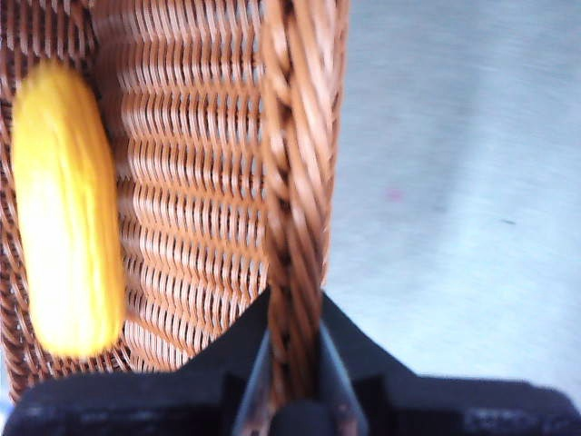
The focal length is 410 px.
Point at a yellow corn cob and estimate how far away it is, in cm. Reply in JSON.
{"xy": [64, 170], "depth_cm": 20.1}
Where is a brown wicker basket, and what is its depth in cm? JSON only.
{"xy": [219, 91], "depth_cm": 18.1}
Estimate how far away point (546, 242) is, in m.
0.325
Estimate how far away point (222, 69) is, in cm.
17.9
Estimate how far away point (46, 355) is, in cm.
23.9
